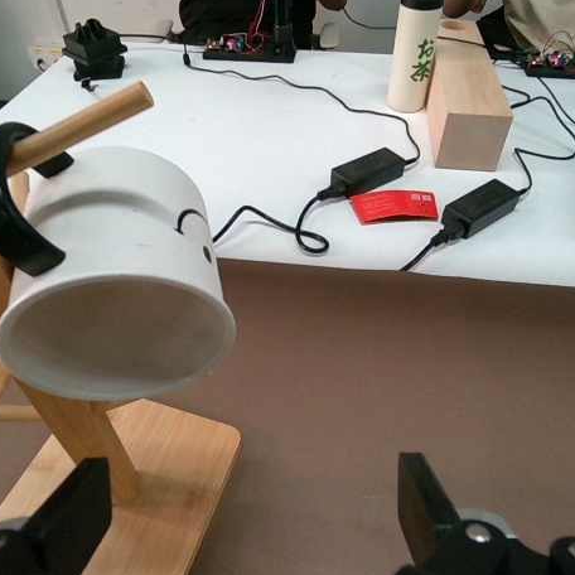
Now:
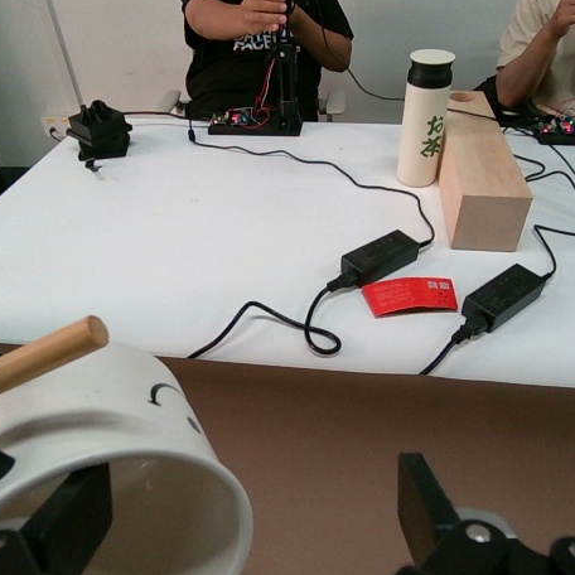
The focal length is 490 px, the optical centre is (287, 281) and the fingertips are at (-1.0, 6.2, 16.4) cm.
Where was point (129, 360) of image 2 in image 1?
[164, 176]
